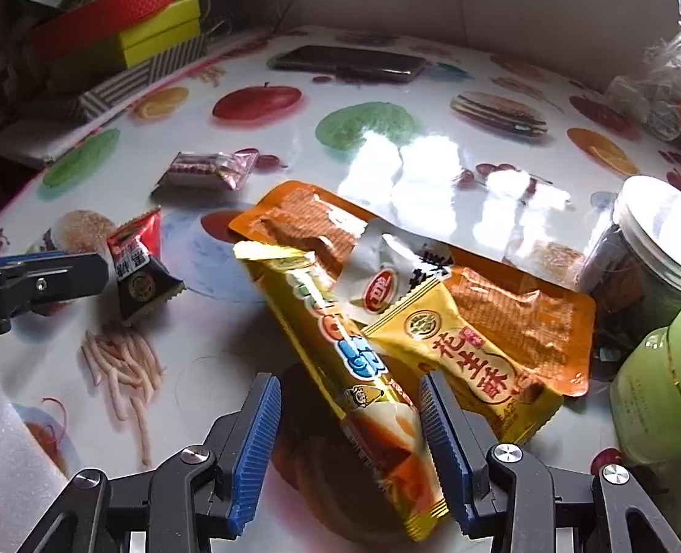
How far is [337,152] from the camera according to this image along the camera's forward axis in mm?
251

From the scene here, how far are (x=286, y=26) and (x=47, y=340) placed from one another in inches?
23.52

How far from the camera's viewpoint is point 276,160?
9.77 inches

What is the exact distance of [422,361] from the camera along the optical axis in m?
0.131

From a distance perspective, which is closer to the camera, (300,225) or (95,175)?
(300,225)

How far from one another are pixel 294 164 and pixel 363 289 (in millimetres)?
120

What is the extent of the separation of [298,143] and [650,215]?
22.7cm

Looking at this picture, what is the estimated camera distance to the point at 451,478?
0.077 meters

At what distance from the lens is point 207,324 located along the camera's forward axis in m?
0.165

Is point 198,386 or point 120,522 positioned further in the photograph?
point 198,386

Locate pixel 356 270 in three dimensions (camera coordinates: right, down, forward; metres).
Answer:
(0.007, -0.003, 0.171)

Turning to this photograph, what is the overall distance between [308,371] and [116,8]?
17.94 inches

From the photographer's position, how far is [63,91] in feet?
1.443

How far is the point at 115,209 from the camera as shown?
0.224 m

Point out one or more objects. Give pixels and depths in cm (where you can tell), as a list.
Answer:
- yellow peanut-candy packet (465, 357): 12.6 cm
- long gold snack bar (349, 370): 12.3 cm
- clear jar (654, 242)
- orange pouch (520, 309): 15.3 cm

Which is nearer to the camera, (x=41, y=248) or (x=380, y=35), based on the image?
(x=41, y=248)

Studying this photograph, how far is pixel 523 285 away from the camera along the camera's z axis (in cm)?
16.1

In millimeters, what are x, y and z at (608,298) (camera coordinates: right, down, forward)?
(129, 10, 148)
